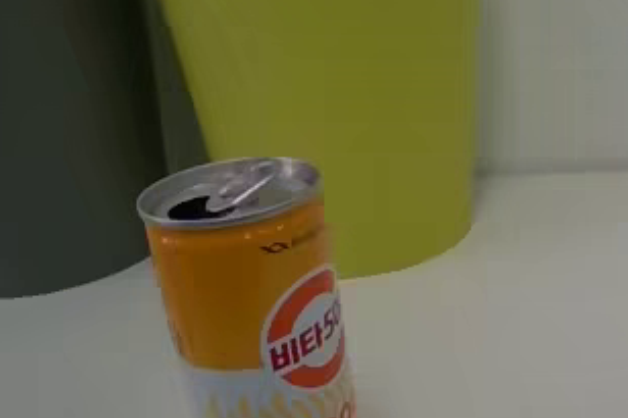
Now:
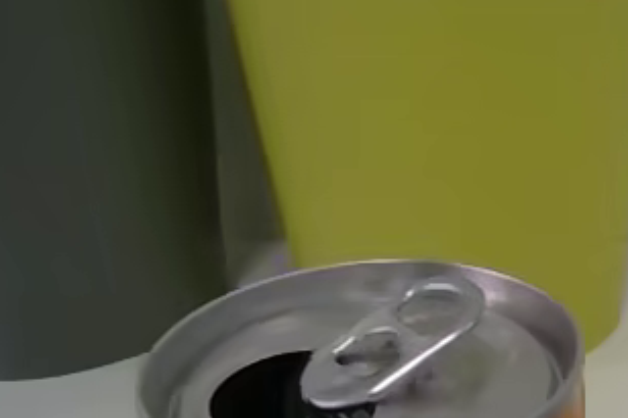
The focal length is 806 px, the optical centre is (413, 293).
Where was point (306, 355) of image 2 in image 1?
[208, 197]
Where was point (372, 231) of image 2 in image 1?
hidden
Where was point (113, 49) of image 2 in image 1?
[78, 45]
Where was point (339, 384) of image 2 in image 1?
[220, 203]
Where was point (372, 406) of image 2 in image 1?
[233, 208]
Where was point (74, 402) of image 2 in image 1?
[64, 307]
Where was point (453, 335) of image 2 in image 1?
[268, 182]
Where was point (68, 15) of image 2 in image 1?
[45, 21]
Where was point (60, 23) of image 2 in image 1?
[40, 28]
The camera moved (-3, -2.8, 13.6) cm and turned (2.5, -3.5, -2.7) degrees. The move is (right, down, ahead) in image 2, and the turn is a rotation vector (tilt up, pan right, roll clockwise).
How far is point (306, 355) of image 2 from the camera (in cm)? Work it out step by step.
Match in image 1: (208, 197)
Lens distortion: small
Without the rotation = (208, 197) rotated by (-2.5, 3.5, 2.7) degrees = (264, 225)
Shift in y = 225 - 355 = -130 px
Pixels from centre = 225 - 293 = -68 px
Depth = (focal length × move down - pixels from centre × move ahead) / shift = (806 × (-2.8) - (-68) × 13.6) / (-130) = (-2256.8 - (-924.8)) / (-130) = -1332 / (-130) = 10.2 cm
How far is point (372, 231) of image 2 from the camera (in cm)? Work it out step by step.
Match in image 1: hidden, so can't triangulate
Depth ≈ 31.3 cm
